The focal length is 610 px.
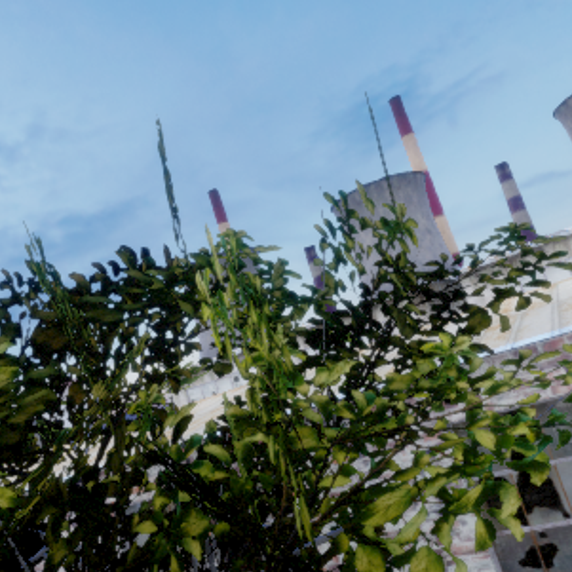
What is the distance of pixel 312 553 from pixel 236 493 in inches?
48.3

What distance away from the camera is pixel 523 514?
16.3 m

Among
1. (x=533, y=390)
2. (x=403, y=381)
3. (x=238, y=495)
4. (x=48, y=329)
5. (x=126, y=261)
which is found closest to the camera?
(x=403, y=381)

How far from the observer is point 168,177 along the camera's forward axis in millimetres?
4474

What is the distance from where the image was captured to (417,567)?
2.62 meters

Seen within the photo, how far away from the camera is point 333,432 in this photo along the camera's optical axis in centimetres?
326

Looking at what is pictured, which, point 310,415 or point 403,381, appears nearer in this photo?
point 403,381

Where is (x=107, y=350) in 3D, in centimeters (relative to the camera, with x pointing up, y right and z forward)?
(-67, -181, 606)

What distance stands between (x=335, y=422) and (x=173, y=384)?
215cm

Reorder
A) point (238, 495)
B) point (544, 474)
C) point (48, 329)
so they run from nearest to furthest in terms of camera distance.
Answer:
point (544, 474) → point (238, 495) → point (48, 329)

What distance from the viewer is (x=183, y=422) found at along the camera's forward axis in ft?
12.2

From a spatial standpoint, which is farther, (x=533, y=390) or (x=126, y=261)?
(x=533, y=390)

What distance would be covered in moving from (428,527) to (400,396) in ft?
20.9

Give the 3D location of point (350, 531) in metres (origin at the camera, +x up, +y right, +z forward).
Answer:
(-1.71, 0.44, 4.15)

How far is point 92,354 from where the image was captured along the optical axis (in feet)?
19.0

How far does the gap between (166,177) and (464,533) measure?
20.9 feet

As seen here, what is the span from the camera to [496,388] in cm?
256

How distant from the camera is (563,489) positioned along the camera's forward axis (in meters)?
17.8

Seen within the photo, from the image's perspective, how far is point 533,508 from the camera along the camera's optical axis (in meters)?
16.9

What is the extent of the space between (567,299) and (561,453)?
10.4m

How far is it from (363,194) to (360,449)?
153 centimetres

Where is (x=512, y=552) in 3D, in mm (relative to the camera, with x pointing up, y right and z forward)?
(-6329, 5313, 14261)

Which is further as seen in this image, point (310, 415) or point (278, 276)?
point (278, 276)
